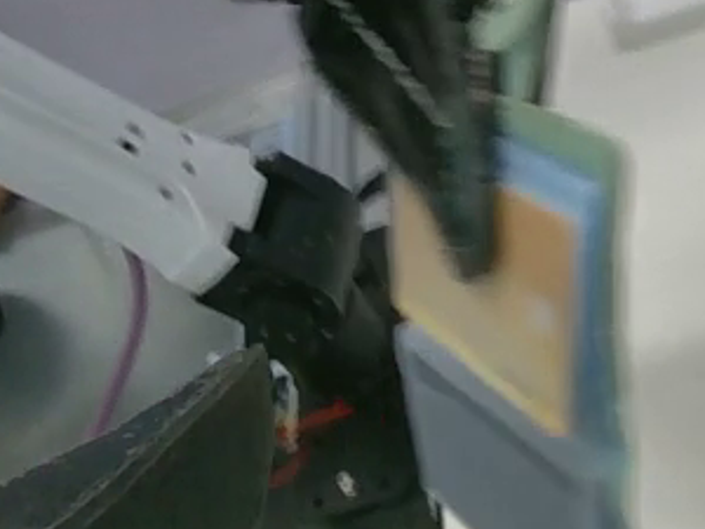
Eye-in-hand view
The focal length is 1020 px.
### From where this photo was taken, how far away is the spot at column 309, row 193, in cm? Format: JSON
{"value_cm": 53.4}

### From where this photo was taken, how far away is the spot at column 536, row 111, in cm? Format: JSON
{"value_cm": 22.0}

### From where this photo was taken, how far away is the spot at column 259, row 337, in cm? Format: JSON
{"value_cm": 55.8}

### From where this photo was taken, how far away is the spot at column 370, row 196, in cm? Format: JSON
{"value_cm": 71.0}

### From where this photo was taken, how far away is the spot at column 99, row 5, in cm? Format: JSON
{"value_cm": 80.7}

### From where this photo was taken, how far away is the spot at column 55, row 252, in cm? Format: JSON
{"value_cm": 83.1}

